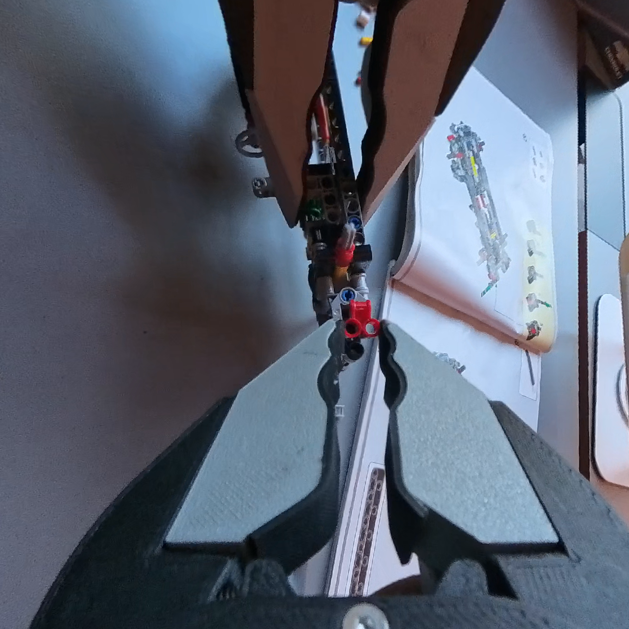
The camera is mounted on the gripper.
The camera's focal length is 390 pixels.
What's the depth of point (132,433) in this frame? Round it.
Its depth is about 21 centimeters.
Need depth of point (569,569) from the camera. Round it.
I'd estimate 5 centimeters.
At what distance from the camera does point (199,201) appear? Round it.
Approximately 26 centimeters.
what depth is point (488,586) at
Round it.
I'd estimate 5 centimeters.
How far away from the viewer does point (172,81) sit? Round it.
It's about 27 centimeters away.
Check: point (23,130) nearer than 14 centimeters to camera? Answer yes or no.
No.
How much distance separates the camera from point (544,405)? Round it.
35 centimeters, roughly.
